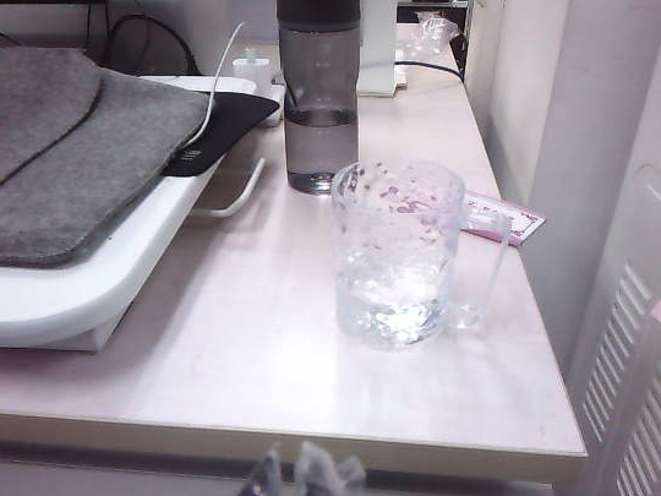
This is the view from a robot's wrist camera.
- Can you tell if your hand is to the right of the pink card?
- No
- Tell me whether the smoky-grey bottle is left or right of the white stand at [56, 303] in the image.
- Right
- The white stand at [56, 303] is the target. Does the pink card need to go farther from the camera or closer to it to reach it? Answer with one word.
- Closer
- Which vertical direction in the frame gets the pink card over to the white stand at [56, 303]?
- Down
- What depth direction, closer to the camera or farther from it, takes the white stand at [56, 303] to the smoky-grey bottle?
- Farther
